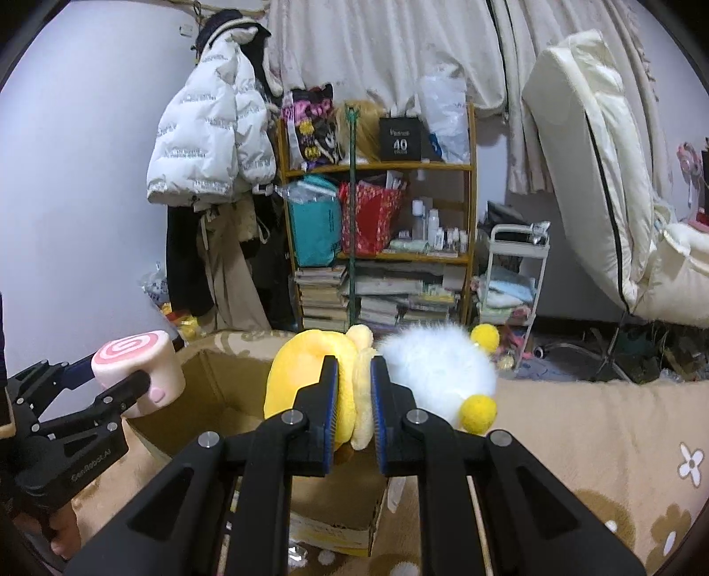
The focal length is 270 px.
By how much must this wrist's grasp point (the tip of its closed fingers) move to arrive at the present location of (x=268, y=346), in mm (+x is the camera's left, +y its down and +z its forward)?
(168, 65, 383)

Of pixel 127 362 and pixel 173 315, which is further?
pixel 173 315

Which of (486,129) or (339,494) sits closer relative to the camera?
(339,494)

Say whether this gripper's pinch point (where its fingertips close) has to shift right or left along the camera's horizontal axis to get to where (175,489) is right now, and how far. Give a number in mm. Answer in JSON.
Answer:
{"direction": "left", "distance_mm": 47}

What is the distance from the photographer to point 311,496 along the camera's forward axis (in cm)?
23.0

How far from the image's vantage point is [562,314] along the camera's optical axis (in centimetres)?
109.5

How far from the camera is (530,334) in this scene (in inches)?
44.89

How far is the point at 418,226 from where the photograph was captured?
1000mm

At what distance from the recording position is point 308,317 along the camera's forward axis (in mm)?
1154

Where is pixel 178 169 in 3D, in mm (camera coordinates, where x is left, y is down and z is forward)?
(496, -353, 599)

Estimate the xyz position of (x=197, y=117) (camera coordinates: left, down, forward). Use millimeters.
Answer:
(473, -537, 602)

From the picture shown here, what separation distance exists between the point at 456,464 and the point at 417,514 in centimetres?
23.7

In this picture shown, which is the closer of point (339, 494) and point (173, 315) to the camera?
point (339, 494)

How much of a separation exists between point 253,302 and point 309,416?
108.5 cm

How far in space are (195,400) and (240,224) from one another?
87.0cm

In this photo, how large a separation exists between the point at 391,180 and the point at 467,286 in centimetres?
46.5

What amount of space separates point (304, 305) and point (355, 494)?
0.932 meters

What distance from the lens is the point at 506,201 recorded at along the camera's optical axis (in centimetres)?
99.9

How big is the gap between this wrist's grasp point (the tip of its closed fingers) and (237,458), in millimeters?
75

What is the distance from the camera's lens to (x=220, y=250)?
982 millimetres

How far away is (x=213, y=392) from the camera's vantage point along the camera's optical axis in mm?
315

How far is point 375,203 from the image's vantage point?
898 millimetres

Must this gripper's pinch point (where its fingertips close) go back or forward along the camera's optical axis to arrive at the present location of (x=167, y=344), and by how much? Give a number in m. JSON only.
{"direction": "forward", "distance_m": 0.045}

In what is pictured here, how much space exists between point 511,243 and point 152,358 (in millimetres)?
824

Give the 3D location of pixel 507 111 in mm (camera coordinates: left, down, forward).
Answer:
(-613, -727, 781)

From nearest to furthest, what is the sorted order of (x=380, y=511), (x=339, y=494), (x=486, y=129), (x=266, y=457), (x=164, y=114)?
(x=266, y=457) < (x=380, y=511) < (x=339, y=494) < (x=164, y=114) < (x=486, y=129)

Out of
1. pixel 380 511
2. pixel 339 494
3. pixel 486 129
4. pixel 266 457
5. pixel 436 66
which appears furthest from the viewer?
pixel 486 129
